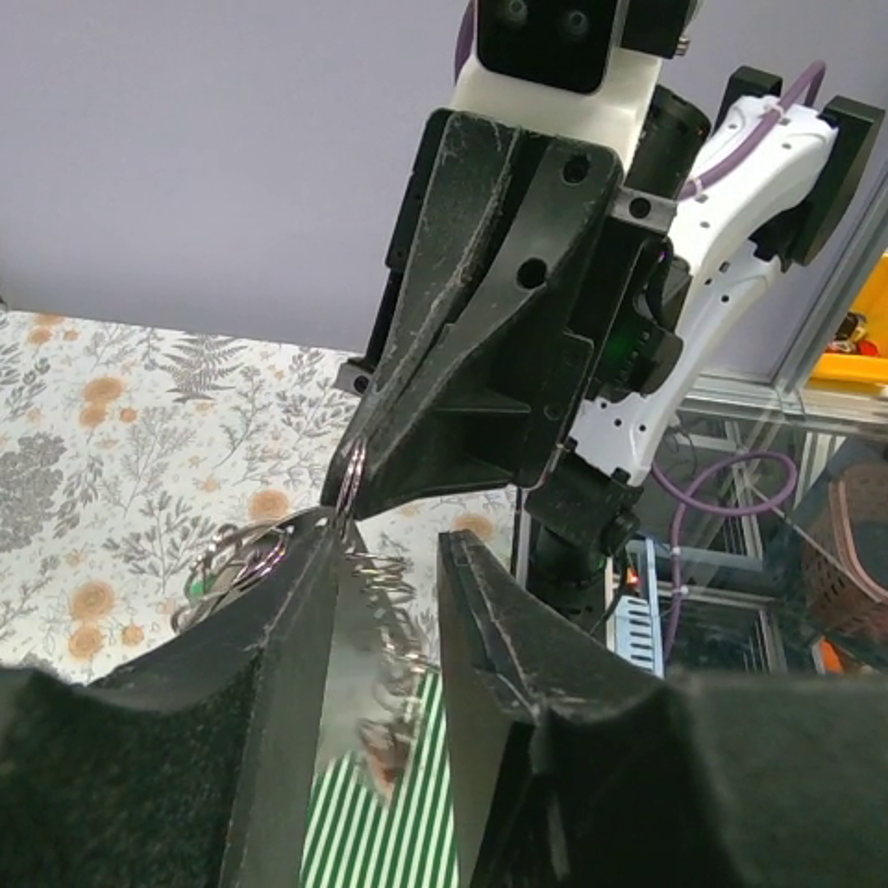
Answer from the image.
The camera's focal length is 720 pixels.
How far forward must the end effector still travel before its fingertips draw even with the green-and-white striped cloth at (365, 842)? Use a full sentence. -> In the gripper's forward direction, the gap from the tips to the green-and-white striped cloth at (365, 842) measures 3.1cm.
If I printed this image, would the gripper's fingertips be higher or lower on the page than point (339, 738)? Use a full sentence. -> In the image, the gripper's fingertips appear higher than point (339, 738).
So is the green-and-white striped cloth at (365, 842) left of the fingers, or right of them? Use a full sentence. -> With the gripper as reference, the green-and-white striped cloth at (365, 842) sits to the left.
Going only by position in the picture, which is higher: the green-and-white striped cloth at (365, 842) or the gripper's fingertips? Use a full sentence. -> The gripper's fingertips are higher in the picture.
